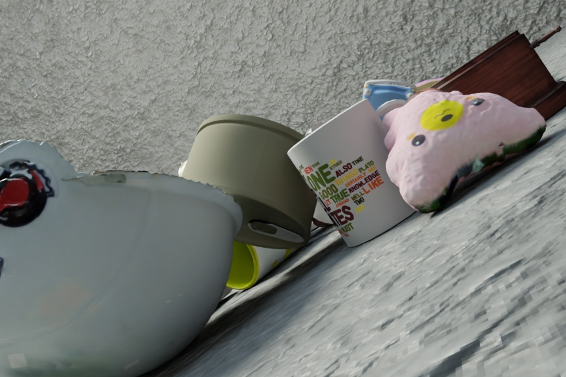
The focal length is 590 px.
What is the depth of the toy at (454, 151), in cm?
40.2
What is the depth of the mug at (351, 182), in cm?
46.3
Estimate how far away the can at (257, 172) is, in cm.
53.9
